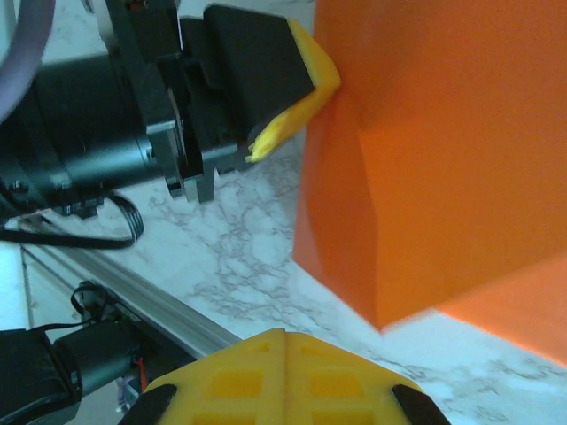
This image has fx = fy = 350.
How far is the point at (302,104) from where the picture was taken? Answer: 5.9 inches
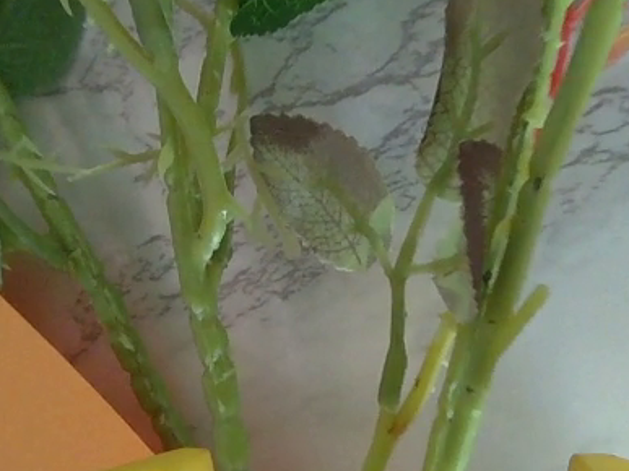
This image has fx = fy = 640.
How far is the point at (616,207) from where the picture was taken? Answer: 4.0 inches
